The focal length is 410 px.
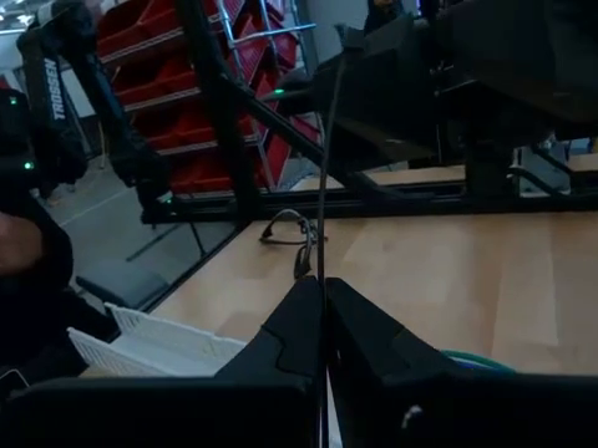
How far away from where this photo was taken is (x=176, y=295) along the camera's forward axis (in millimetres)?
515

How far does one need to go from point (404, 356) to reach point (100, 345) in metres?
0.380

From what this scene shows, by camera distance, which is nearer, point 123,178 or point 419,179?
point 419,179

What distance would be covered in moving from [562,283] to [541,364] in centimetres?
10.4

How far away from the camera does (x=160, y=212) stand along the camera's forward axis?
0.776 meters

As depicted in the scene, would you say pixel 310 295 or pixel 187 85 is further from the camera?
pixel 187 85

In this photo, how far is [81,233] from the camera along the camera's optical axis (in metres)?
3.087

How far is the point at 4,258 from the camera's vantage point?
0.405 m

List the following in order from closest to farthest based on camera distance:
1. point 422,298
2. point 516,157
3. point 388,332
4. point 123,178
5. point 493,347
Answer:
point 388,332, point 493,347, point 422,298, point 516,157, point 123,178

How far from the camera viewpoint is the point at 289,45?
2.369m

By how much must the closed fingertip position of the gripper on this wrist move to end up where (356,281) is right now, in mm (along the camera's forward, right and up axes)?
(339, 57, -44)

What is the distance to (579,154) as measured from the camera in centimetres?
57.6

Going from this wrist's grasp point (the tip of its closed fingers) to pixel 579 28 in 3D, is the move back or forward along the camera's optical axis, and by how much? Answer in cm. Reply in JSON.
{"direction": "forward", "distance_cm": 2.8}

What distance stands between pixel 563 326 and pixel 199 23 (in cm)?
54.6

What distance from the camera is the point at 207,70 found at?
22.81 inches

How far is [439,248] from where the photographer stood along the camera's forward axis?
1.541 ft

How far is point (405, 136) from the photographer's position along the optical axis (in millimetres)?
179

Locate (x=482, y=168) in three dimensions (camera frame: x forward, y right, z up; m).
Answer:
(0.503, 0.222, 0.067)

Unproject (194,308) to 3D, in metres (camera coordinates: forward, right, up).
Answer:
(0.476, -0.124, -0.100)

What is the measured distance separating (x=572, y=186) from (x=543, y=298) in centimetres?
19.8

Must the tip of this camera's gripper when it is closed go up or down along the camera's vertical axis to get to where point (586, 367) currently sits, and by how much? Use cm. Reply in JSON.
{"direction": "down", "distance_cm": 8.0}

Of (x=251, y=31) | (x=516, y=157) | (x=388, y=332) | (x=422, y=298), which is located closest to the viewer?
(x=388, y=332)

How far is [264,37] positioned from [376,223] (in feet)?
6.207

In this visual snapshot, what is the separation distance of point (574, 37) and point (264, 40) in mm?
2234

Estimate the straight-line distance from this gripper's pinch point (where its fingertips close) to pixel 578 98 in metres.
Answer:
0.114

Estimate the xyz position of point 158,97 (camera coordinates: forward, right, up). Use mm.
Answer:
(2267, -796, 717)
